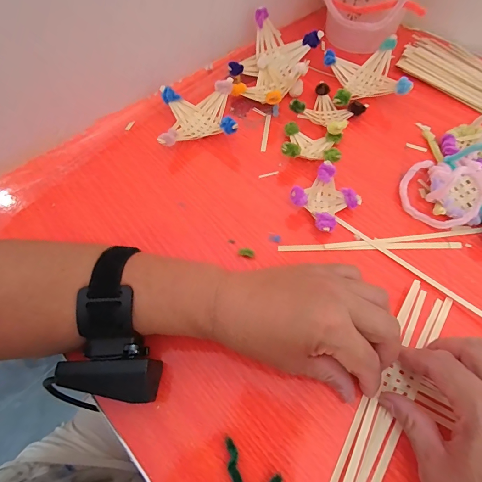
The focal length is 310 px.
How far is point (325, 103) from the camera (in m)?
0.341
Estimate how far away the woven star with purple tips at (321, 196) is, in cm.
30.2
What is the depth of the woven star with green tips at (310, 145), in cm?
33.3
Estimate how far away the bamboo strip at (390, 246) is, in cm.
29.2
